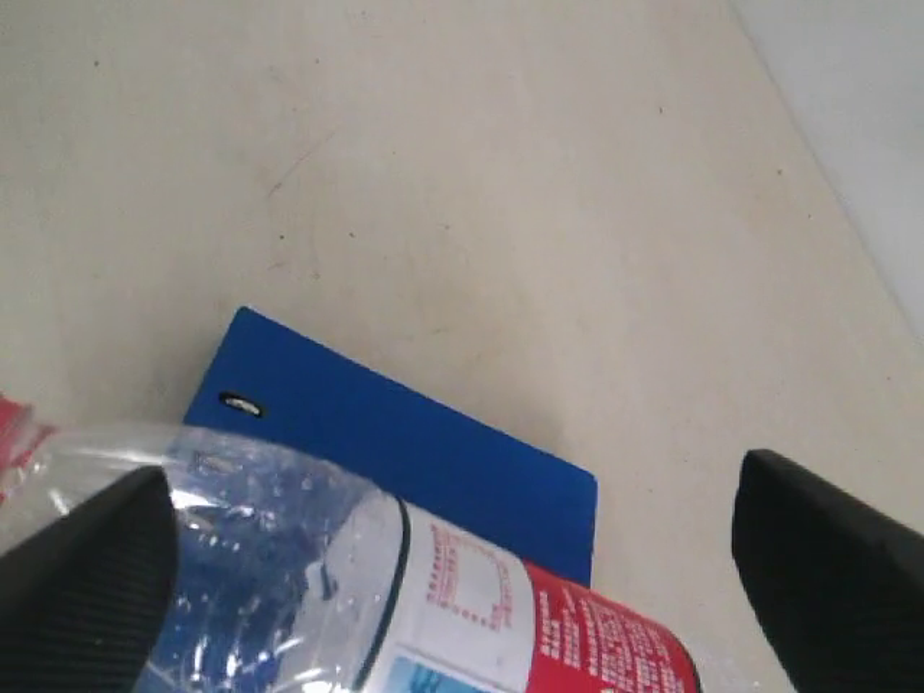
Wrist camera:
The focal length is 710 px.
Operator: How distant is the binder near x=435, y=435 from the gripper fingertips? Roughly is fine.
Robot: I estimate 13 cm.
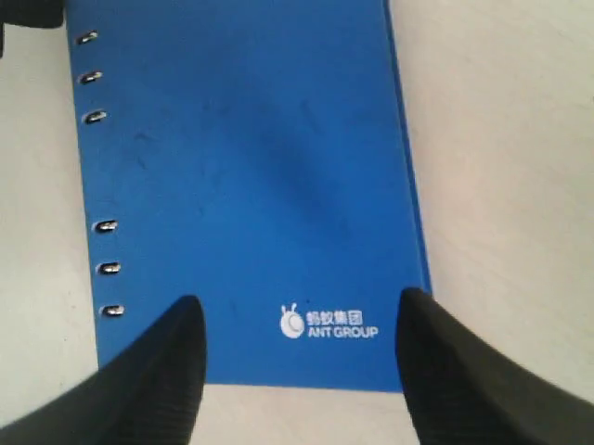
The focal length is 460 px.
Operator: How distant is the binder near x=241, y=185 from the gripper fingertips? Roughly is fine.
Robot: I estimate 7 cm.
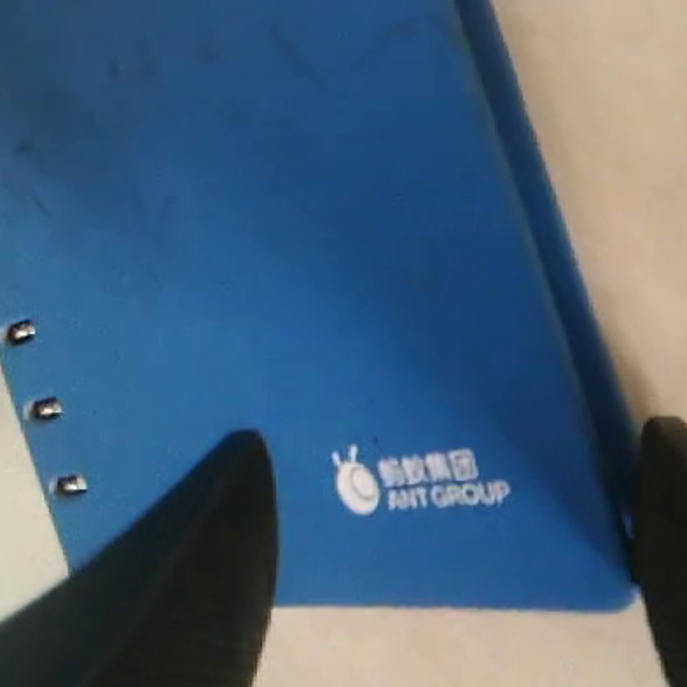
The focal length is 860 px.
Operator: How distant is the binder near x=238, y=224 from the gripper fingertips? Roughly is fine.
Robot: I estimate 6 cm.
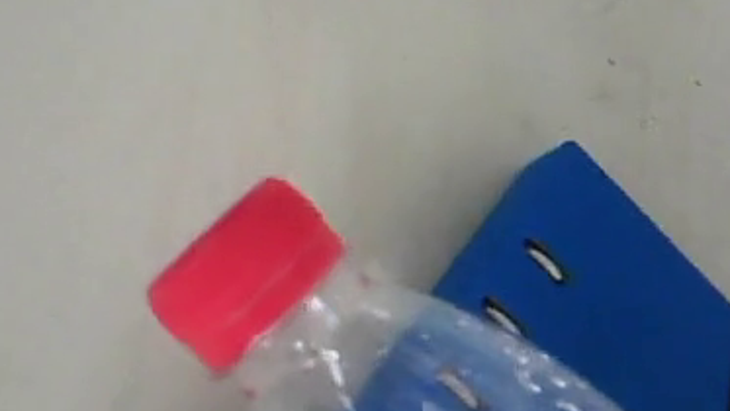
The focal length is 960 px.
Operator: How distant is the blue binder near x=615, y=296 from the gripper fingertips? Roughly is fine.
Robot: I estimate 13 cm.
